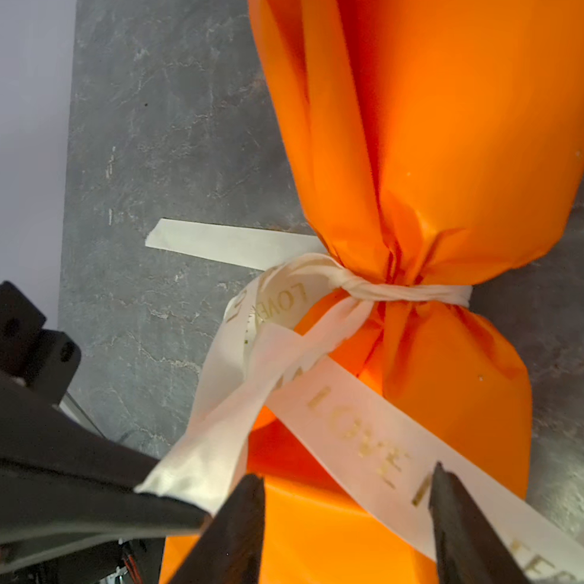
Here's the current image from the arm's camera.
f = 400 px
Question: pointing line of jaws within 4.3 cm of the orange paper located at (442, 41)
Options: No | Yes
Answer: No

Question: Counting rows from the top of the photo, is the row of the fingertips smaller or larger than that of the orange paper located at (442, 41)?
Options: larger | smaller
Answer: larger

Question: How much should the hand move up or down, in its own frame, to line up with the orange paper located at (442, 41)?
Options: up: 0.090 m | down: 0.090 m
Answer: up: 0.090 m

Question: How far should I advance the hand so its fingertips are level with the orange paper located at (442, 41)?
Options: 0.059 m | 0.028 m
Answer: 0.059 m

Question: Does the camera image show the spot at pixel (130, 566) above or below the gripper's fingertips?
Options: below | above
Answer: below

